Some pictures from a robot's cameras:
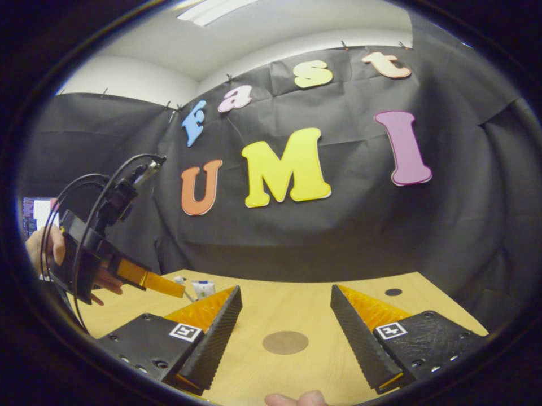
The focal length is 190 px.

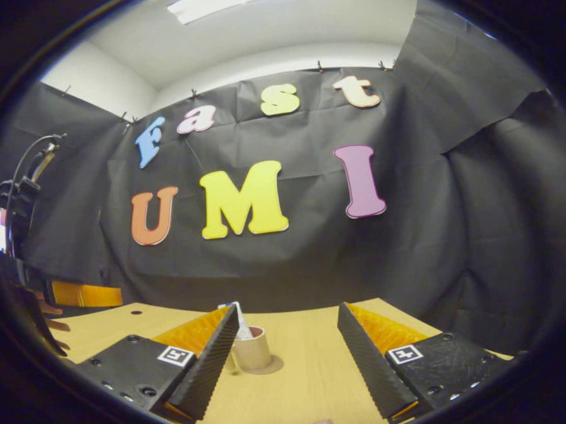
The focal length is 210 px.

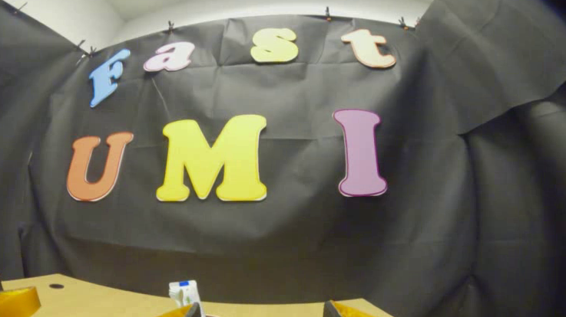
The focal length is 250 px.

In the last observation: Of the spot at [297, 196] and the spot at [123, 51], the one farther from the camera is the spot at [123, 51].
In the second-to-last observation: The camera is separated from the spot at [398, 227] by 639 millimeters.
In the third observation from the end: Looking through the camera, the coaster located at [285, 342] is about 267 millimeters away.
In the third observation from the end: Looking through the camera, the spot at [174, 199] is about 1073 millimeters away.
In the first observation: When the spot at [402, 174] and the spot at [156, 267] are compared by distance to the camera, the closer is the spot at [402, 174].
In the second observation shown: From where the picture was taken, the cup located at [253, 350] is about 302 millimeters away.
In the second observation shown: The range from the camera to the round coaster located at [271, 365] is 310 millimeters.
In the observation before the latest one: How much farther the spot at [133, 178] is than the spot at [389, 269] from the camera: 364 millimeters.
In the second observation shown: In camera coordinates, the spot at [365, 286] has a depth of 632 millimeters.
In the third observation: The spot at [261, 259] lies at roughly 627 millimeters from the camera.
